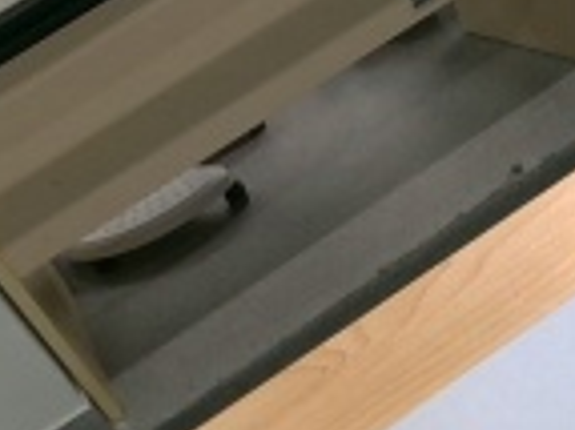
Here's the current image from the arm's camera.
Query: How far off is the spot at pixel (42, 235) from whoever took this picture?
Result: 137.4cm
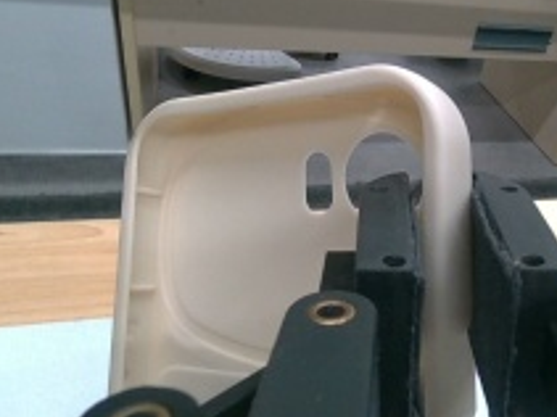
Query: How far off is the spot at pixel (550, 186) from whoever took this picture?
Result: 150.6cm
